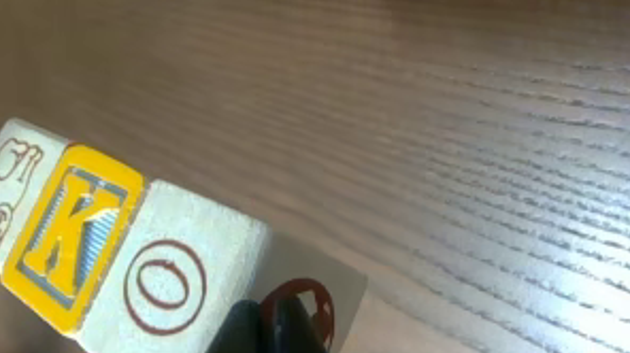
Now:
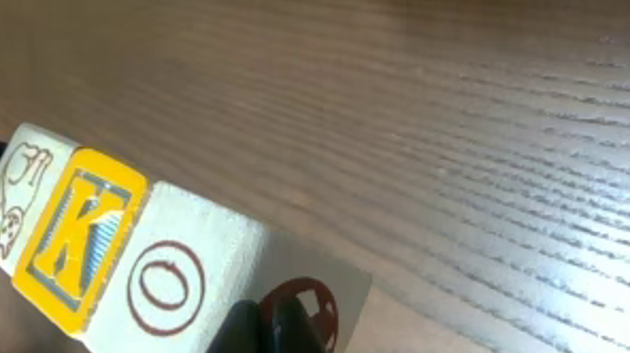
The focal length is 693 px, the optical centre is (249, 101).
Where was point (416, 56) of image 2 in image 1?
[406, 59]
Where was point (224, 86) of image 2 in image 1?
[215, 89]
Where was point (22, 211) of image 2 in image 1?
[11, 207]
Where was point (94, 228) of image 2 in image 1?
[88, 226]
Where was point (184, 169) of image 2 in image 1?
[176, 171]
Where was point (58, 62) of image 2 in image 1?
[50, 65]
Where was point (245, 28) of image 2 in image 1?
[237, 31]
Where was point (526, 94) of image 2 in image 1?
[515, 97]
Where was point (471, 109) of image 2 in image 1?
[460, 112]
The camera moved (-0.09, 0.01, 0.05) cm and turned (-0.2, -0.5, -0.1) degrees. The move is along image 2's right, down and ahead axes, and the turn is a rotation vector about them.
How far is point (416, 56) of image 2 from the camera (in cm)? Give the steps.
Same point in image 1: (406, 59)
Lens distortion: small
With the camera's turn undone = (406, 59) rotated by (0.2, 0.5, 0.1) degrees = (412, 57)
Disparity in x = 412 − 416 = -4 px, too small to triangulate
Depth by eye ≈ 21.7 cm
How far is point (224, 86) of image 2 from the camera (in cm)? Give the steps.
Same point in image 1: (215, 89)
Lens distortion: small
With the camera's turn undone = (215, 89) rotated by (0.2, 0.5, 0.1) degrees = (221, 87)
Disparity in x = 221 − 224 = -3 px, too small to triangulate
Depth by eye ≈ 29.0 cm
